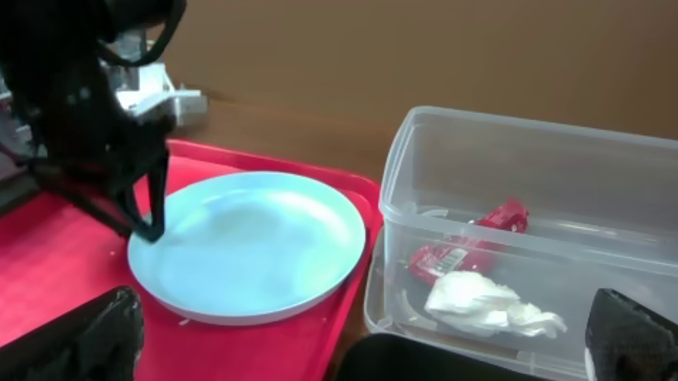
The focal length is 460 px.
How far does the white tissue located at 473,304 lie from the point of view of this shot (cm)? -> 29.5 centimetres
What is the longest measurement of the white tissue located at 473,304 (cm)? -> 7.1 centimetres
